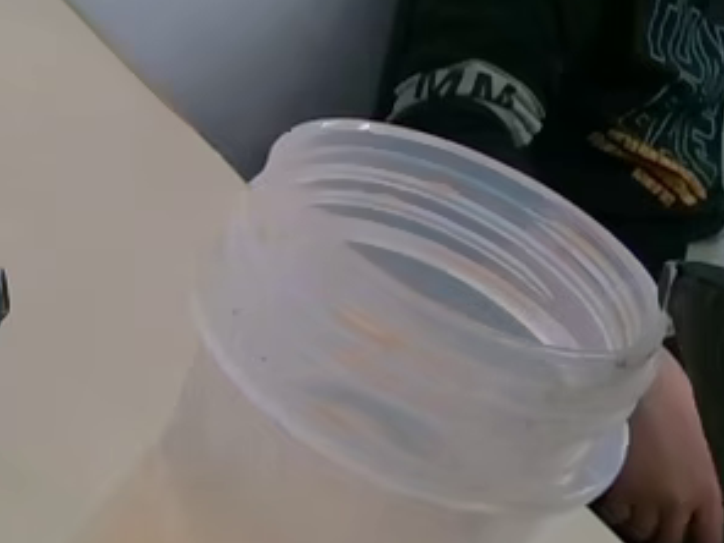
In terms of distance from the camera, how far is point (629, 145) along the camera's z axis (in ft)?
2.760

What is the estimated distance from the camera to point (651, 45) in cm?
82.4

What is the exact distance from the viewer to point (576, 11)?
78.1 centimetres

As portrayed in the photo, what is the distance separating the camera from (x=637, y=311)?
10.2cm
